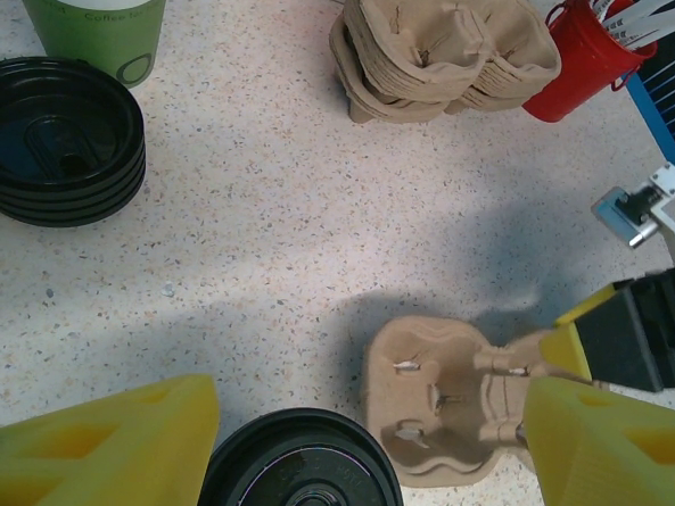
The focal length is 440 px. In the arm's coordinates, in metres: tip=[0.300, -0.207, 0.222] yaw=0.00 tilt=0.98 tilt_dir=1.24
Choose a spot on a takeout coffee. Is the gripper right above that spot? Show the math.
Takeout coffee: at (298, 469)
Spot straight below the gripper: (262, 416)
Offset right in the image ≈ 0.014 m
Offset up in the image ≈ -0.018 m
Image right, in the arm's axes = (cos(yaw), sin(yaw)) = (cos(0.00), sin(0.00)) = (1.000, 0.000)
Image up, in the arm's axes = (-sin(yaw), cos(yaw)) = (0.000, 1.000)
Move = offset right × image right + offset up × image up = 0.014 × (1.000, 0.000) + (-0.018) × (0.000, 1.000) = (0.014, -0.018) m
Goal = tip + move = (0.300, -0.207) + (0.014, -0.018) = (0.314, -0.225) m
Length of the move = √(0.014² + (-0.018)²) = 0.023 m
Lined up (within 0.02 m)? 0.023 ≥ 0.02, so no
